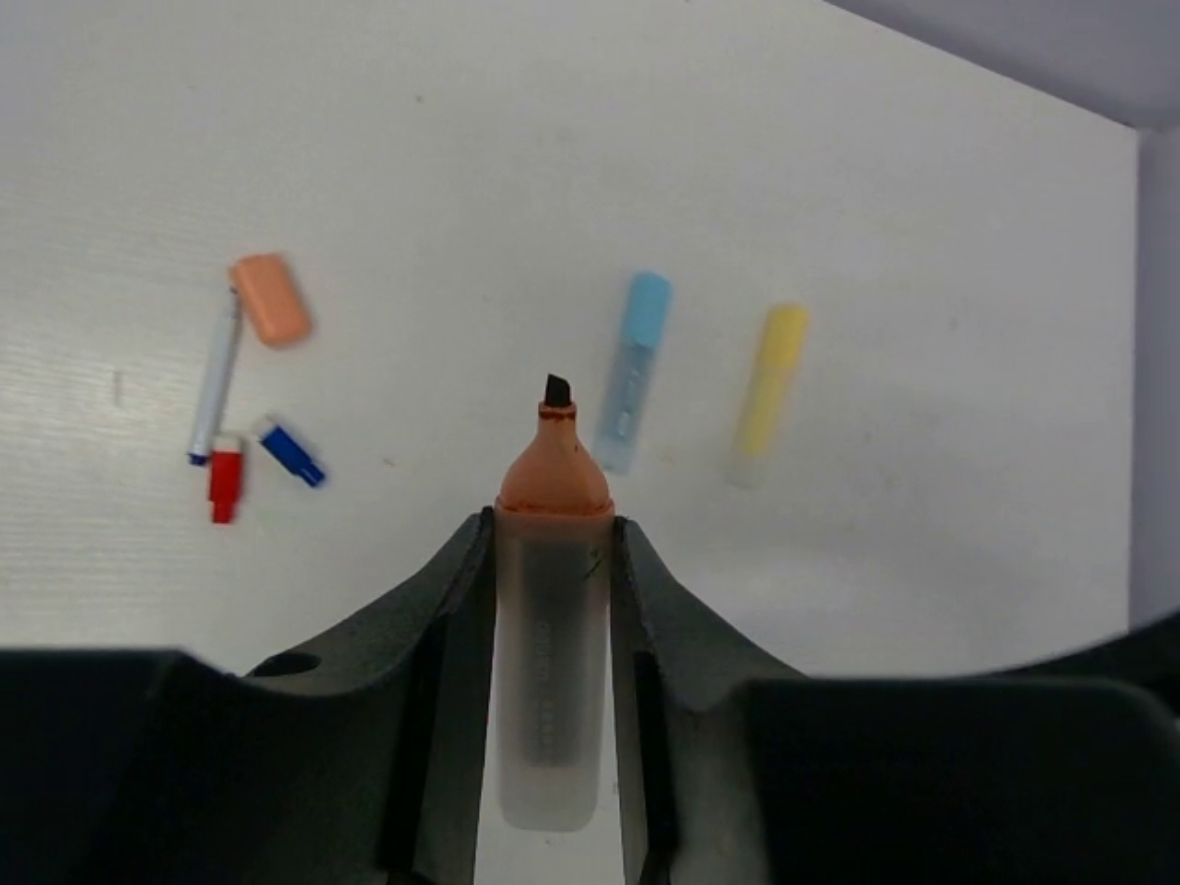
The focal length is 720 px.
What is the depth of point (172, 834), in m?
0.037
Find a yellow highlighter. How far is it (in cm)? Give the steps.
Position in the image: (773, 388)
Edges: (739, 486), (792, 305)
Span in the image = sqrt((792 - 739)^2 + (486 - 305)^2) = 189 px
True span: about 12.2 cm
Depth = focal length * true span / span in the image = 720 * 12.2 / 189 = 46.5 cm
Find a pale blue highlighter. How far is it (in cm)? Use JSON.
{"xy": [631, 369], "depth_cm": 41.2}
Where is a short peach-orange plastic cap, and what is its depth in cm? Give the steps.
Position in the image: (270, 301)
Edges: (251, 255), (292, 346)
Span in the image = sqrt((292 - 251)^2 + (346 - 255)^2) = 100 px
True span: about 4.5 cm
Depth = focal length * true span / span in the image = 720 * 4.5 / 100 = 32.4 cm
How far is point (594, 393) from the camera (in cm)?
41.6
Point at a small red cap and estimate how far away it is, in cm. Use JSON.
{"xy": [224, 480], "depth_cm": 33.3}
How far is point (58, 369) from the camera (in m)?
0.318
